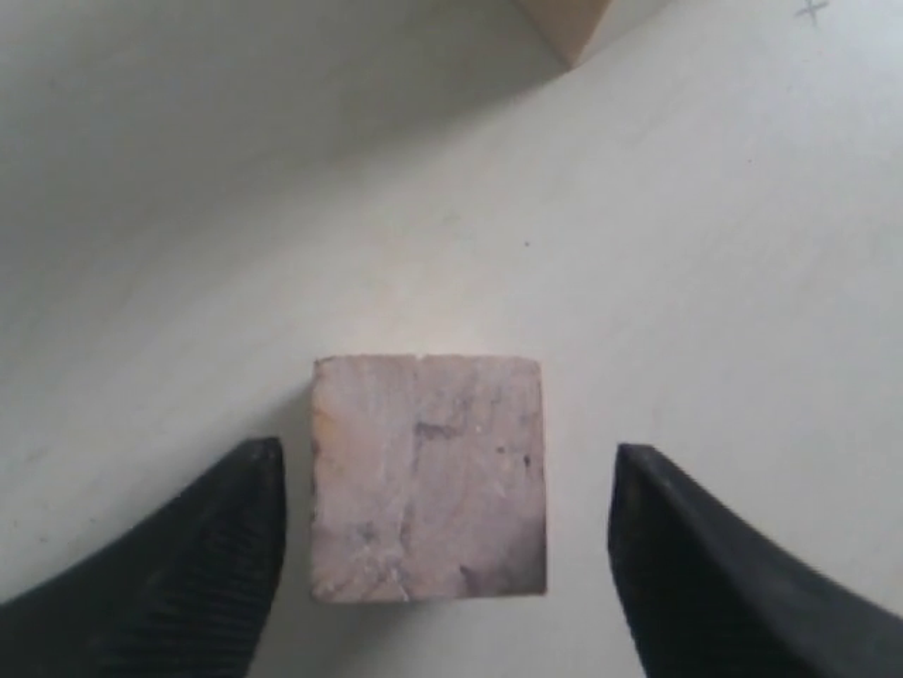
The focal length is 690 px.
Grasp planning: width of the small cube? -> 38 mm
